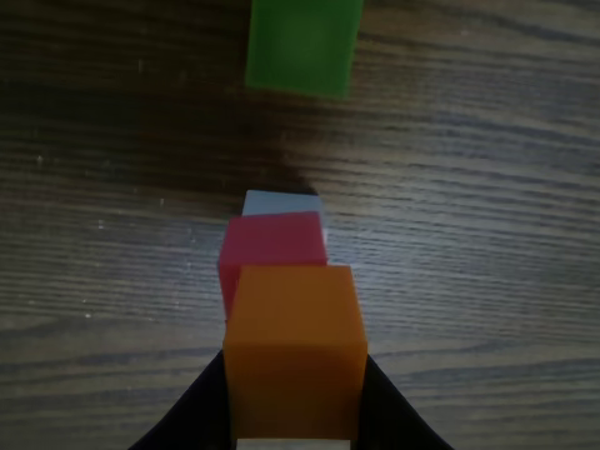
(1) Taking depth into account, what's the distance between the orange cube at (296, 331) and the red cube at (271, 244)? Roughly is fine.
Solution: approx. 3 centimetres
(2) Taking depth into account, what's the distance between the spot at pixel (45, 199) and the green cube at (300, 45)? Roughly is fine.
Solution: approx. 10 centimetres
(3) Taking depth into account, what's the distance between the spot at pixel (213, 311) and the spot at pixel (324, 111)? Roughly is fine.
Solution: approx. 9 centimetres
